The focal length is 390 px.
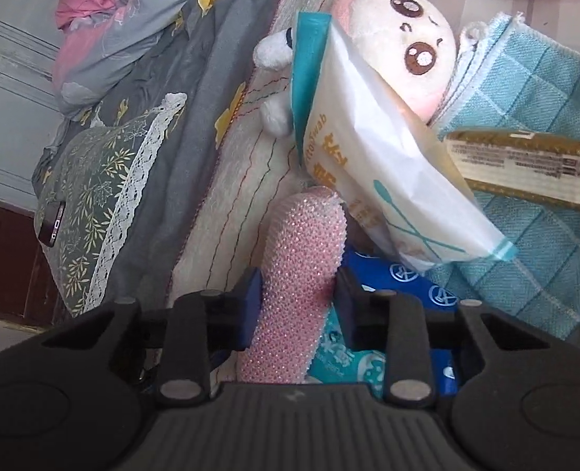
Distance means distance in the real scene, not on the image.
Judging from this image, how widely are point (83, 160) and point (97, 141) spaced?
0.039 meters

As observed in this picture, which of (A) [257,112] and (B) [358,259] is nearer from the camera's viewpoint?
(B) [358,259]

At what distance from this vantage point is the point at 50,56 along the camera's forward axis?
6.668ft

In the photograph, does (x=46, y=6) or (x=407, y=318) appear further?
(x=46, y=6)

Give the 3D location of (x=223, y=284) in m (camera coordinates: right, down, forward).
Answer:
(-0.044, 0.033, 0.256)

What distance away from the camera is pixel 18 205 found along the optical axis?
84.93 inches

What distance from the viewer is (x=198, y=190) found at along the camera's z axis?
33.6 cm

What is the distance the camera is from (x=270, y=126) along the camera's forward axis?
23.2 centimetres

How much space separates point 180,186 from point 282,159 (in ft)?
0.446

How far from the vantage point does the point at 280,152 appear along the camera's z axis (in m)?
0.255

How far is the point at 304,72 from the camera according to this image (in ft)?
0.582

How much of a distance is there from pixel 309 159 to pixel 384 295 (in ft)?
0.376

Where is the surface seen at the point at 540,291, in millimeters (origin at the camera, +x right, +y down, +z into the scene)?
(126, 32, 168)

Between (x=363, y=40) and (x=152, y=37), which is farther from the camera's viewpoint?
(x=152, y=37)

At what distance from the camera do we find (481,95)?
0.198 meters

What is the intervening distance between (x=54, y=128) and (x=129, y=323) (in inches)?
107.12

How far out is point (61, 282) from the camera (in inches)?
18.52

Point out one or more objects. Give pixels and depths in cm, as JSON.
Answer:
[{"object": "cream-and-pink plush rabbit", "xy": [400, 38], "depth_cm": 18.5}, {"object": "folded teal checked towel", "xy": [569, 257], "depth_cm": 15.9}, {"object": "slim gold-wrapped pack", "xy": [531, 169], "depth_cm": 13.9}]
